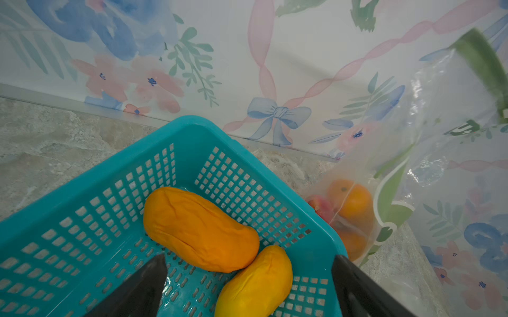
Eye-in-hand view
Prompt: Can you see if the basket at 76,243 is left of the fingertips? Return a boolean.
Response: true

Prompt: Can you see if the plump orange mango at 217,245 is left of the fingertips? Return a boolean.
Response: true

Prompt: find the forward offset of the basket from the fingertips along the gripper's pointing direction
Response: It's 46 millimetres.

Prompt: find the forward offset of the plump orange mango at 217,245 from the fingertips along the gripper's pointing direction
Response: 83 millimetres from the fingertips.

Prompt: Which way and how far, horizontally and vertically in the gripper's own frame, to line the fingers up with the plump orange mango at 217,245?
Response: Go 38 millimetres to the left and 89 millimetres down.

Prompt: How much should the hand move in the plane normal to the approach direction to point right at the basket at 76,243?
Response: The alignment correction needed for the basket at 76,243 in the tool frame is 152 millimetres to the left and 43 millimetres down.

